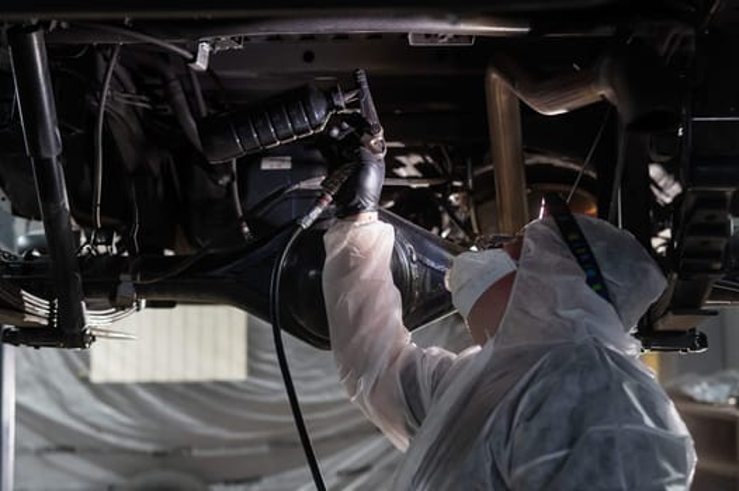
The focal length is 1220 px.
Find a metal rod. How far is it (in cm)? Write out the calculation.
Location: (48, 176)
Edges: (23, 27), (79, 347)
Apparent size = √((79 - 23)² + (347 - 27)²) = 325 px
True size ≈ 56.7 cm
Distance from the camera = focal length × true size / apparent size = 1220 × 56.7 / 325 = 212.8 cm
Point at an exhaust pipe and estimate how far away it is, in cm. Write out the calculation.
Location: (604, 82)
Edges: (491, 69), (680, 94)
Apparent size = √((680 - 491)² + (94 - 69)²) = 191 px
True size ≈ 29.6 cm
Distance from the camera = focal length × true size / apparent size = 1220 × 29.6 / 191 = 189.1 cm
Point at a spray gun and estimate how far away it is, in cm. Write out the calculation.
Location: (284, 121)
Edges: (201, 140), (371, 98)
Apparent size = √((371 - 201)² + (140 - 98)²) = 175 px
True size ≈ 32.2 cm
Distance from the camera = focal length × true size / apparent size = 1220 × 32.2 / 175 = 224.5 cm
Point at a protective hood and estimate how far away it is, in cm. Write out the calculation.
Location: (569, 293)
Edges: (506, 310), (658, 267)
Apparent size = √((658 - 506)² + (310 - 267)²) = 158 px
True size ≈ 26.4 cm
Distance from the camera = focal length × true size / apparent size = 1220 × 26.4 / 158 = 203.8 cm
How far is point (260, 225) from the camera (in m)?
2.60
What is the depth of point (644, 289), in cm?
204.0
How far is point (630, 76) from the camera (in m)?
1.86
